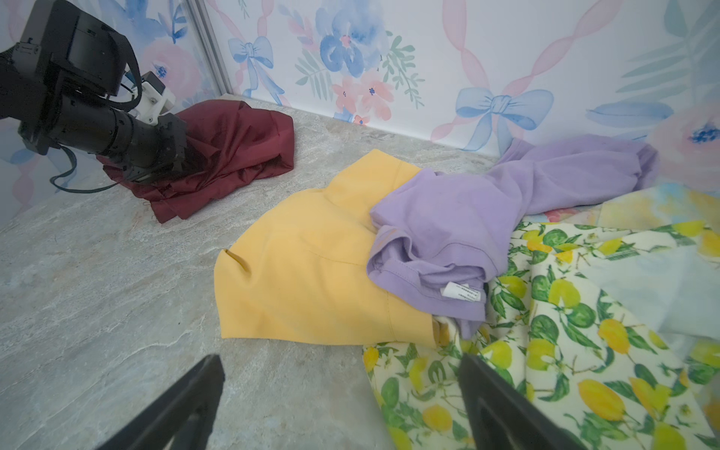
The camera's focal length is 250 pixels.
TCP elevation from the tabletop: 17.9 centimetres
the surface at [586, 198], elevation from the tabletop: 6.4 centimetres
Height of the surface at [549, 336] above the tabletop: 8.2 centimetres
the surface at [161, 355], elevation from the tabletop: 0.0 centimetres
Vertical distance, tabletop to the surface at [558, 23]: 18.0 centimetres
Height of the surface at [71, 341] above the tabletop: 0.0 centimetres
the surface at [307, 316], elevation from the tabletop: 4.2 centimetres
